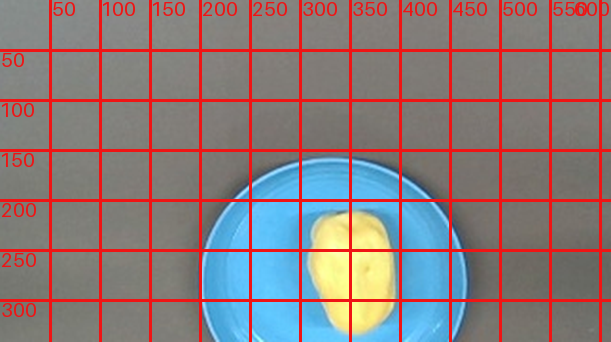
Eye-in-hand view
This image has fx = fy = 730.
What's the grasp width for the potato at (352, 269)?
approximately 5.8 cm
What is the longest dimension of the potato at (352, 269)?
approximately 8.8 cm
